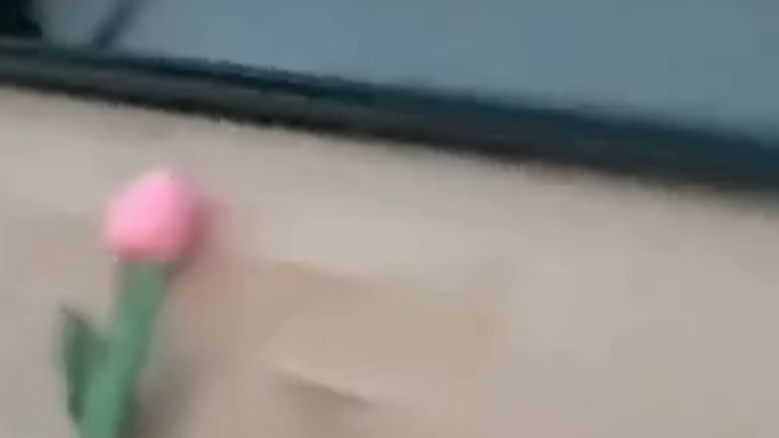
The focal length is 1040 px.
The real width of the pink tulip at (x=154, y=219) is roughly 3.8 cm.
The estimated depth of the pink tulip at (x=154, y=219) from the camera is 42.9 cm.
